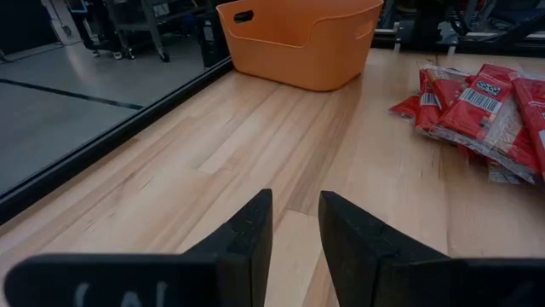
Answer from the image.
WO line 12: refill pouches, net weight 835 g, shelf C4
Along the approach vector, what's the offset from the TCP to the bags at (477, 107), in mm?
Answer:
approximately 200 mm
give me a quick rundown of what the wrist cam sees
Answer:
A light wood tabletop with a pile of shiny red packets on the right and an orange bin with a handle cutout near the back. Black gripper fingers are in the foreground, and a grey floor with some wheeled furniture or equipment shows past the table's black edge.
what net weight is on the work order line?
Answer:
835 g
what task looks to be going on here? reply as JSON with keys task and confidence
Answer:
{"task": "possibly moving red packets into the orange bin", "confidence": "medium"}
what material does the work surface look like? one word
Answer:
Wood
